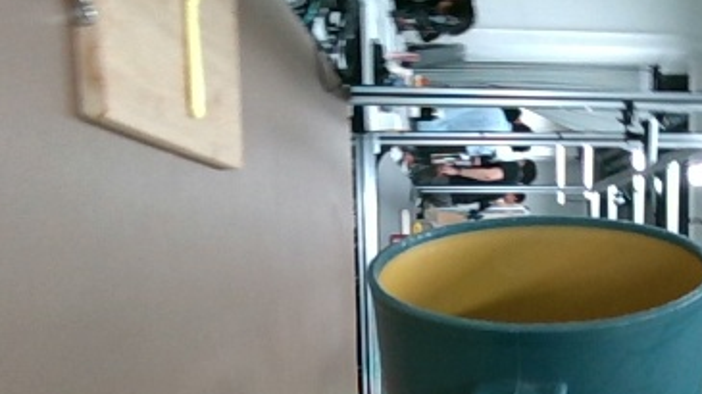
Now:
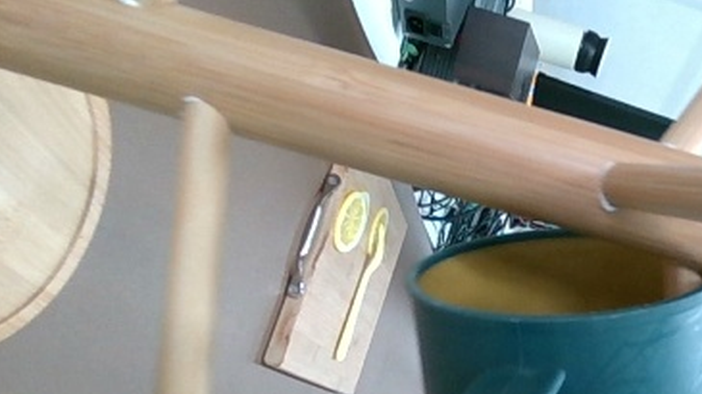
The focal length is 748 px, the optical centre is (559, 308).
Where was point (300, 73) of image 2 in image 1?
out of view
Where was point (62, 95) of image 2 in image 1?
out of view
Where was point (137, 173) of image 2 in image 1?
out of view
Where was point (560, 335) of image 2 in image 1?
moved
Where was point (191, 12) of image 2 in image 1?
out of view
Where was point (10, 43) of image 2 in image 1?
out of view
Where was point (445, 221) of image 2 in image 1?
out of view
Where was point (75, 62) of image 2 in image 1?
out of view
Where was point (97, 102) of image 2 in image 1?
out of view
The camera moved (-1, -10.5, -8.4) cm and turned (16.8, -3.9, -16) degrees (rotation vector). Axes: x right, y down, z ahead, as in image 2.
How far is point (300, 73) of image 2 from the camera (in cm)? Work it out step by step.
In image 1: out of view, so can't triangulate
Depth ≈ 15.6 cm
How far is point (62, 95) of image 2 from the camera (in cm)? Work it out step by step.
In image 1: out of view, so can't triangulate
Depth ≈ 29.8 cm
